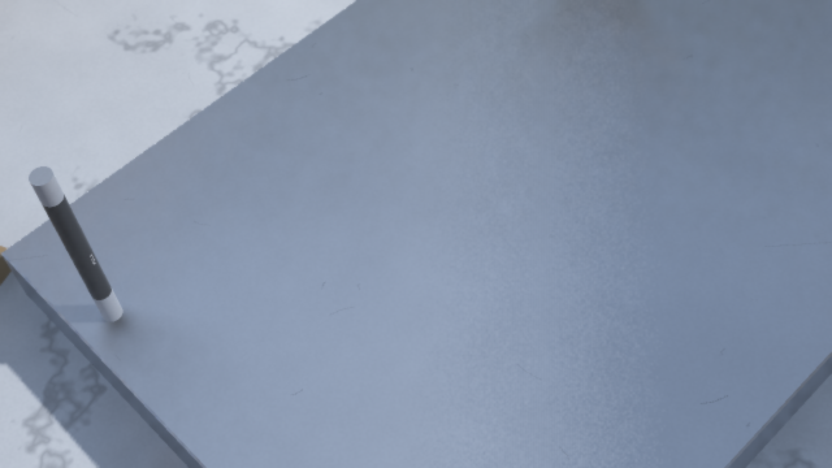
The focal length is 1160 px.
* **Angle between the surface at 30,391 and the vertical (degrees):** 90
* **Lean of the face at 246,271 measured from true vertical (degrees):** 90
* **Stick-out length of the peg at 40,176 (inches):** 2
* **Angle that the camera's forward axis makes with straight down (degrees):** 35
